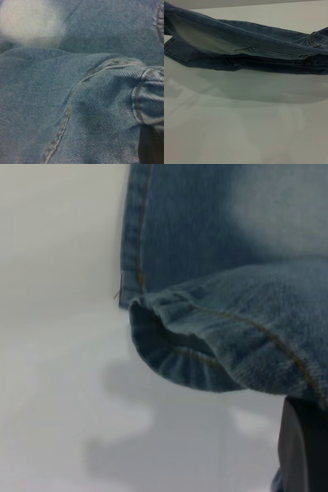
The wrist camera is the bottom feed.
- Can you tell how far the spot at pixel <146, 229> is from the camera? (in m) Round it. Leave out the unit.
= 0.32
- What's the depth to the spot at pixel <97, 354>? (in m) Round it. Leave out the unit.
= 0.32
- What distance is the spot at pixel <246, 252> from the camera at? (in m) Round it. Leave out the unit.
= 0.31
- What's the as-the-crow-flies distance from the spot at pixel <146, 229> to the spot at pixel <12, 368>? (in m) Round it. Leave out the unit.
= 0.15
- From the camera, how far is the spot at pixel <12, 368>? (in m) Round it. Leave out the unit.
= 0.31
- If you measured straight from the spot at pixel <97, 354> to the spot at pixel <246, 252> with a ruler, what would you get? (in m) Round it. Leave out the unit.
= 0.14
